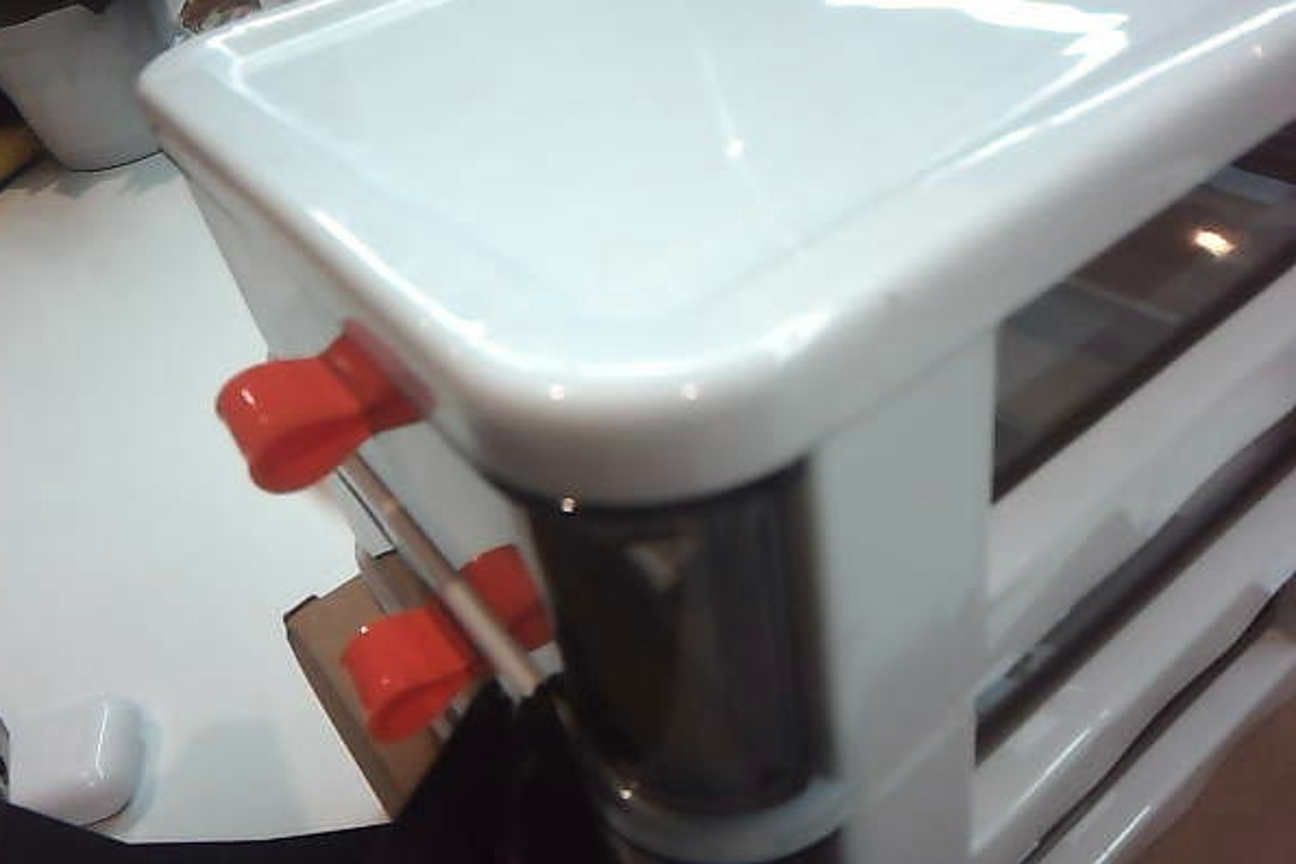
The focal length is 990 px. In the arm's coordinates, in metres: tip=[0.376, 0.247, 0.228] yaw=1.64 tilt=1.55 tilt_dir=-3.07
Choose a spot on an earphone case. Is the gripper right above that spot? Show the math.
Earphone case: pixel (79, 760)
Where the gripper would land: (518, 725)
Gap right in the picture ≈ -0.196 m
Gap up in the picture ≈ 0.138 m (measured in the arm's xy plane; from this camera angle, the point appears below the landing spot)
Picture right, in the arm's axes = (cos(yaw), sin(yaw)) = (cos(1.64), sin(1.64)) = (-0.069, 0.998)
Picture up, in the arm's axes = (-sin(yaw), cos(yaw)) = (-0.998, -0.069)
Move = gap right × picture right + gap up × picture up = -0.196 × (-0.069, 0.998) + 0.138 × (-0.998, -0.069) = (-0.124, -0.205) m
New position = tip + move = (0.376, 0.247) + (-0.124, -0.205) = (0.252, 0.042) m
Length of the move = √((-0.124)² + (-0.205)²) = 0.240 m
Lined up (within 0.02 m)? 0.240 ≥ 0.02, so no
